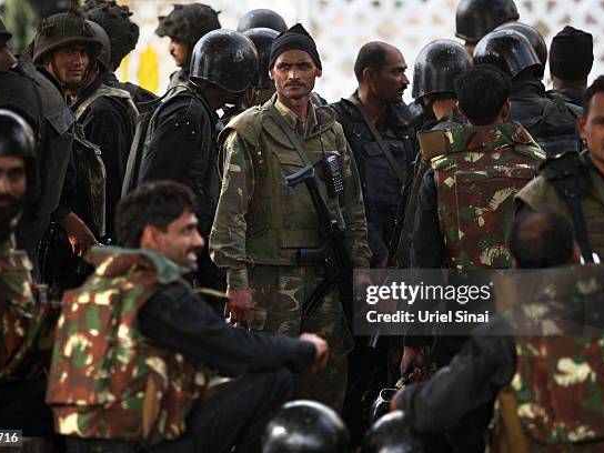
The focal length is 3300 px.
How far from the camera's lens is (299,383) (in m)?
15.9

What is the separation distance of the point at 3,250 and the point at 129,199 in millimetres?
711

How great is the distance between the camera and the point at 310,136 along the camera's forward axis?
52.8 feet

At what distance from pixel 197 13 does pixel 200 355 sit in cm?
951

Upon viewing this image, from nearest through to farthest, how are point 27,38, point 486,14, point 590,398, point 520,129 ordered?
point 590,398
point 520,129
point 486,14
point 27,38

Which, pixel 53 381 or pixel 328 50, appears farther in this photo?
pixel 328 50

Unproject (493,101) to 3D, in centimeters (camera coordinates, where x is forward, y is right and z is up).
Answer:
(1456, 84, 55)

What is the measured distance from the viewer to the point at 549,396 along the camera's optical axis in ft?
37.7

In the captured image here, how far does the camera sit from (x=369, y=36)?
30064 millimetres

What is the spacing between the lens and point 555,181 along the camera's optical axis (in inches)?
506

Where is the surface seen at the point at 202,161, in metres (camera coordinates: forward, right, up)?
(16.56, -0.50, 0.33)

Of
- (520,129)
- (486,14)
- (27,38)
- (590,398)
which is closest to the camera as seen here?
(590,398)

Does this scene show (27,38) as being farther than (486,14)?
Yes

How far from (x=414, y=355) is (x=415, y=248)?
1.87 feet

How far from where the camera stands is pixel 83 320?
11740mm

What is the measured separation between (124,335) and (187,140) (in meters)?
4.87

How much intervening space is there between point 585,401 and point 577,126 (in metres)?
2.46

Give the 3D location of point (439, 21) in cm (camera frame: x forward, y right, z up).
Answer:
(3002, 125, 186)

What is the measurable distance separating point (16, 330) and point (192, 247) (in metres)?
0.86

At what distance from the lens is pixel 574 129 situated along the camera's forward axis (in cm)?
1696

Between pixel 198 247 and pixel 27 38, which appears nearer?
pixel 198 247

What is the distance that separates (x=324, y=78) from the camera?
29.4 m

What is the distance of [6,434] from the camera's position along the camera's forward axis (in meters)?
12.6
